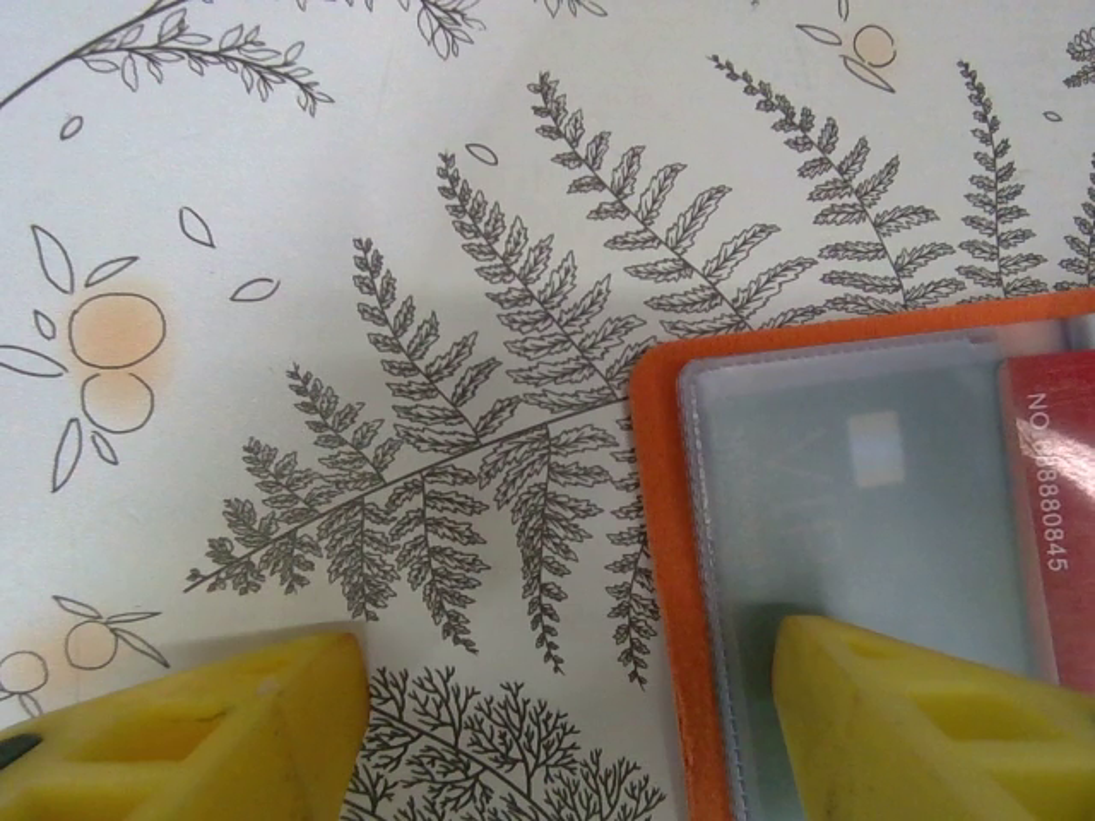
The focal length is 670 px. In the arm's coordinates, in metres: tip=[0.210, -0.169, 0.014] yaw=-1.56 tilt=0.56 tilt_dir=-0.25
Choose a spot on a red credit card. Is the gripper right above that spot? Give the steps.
Red credit card: pixel (1047, 389)
Where the gripper would land: (561, 648)
Offset right in the image ~ 0.074 m
Offset up in the image ~ 0.037 m
Image right, in the arm's axes = (cos(yaw), sin(yaw)) = (cos(-1.56), sin(-1.56)) = (0.011, -1.000)
Image up, in the arm's axes = (-sin(yaw), cos(yaw)) = (1.000, 0.011)
Move = offset right * image right + offset up * image up = 0.074 * (0.011, -1.000) + 0.037 * (1.000, 0.011) = (0.038, -0.074) m
New position = tip + move = (0.210, -0.169) + (0.038, -0.074) = (0.248, -0.243) m
Distance to move = sqrt(0.038**2 + (-0.074)**2) = 0.083 m
Lined up (within 0.02 m)? 0.083 >= 0.02, so no
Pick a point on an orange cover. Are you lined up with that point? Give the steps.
Orange cover: pixel (656, 411)
Where the gripper would land: (561, 648)
Offset right in the image ~ 0.014 m
Offset up in the image ~ 0.035 m
Image right, in the arm's axes = (cos(yaw), sin(yaw)) = (cos(-1.56), sin(-1.56)) = (0.011, -1.000)
Image up, in the arm's axes = (-sin(yaw), cos(yaw)) = (1.000, 0.011)
Move = offset right * image right + offset up * image up = 0.014 * (0.011, -1.000) + 0.035 * (1.000, 0.011) = (0.035, -0.014) m
New position = tip + move = (0.210, -0.169) + (0.035, -0.014) = (0.245, -0.183) m
Distance to move = sqrt(0.035**2 + (-0.014)**2) = 0.038 m
Lined up (within 0.02 m)? 0.038 >= 0.02, so no
